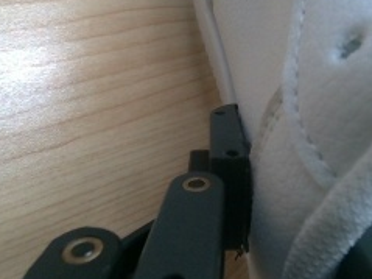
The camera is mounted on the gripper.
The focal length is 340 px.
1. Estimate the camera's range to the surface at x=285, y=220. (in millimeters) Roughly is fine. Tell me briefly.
Roughly 70 millimeters from the viewpoint.
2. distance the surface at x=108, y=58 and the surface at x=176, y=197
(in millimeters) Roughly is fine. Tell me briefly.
roughly 73 millimeters
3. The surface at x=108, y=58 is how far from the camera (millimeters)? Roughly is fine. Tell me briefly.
I'd estimate 127 millimeters.
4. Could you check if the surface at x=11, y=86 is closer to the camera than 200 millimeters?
Yes
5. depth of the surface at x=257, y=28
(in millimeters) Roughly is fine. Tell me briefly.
About 89 millimeters from the camera.
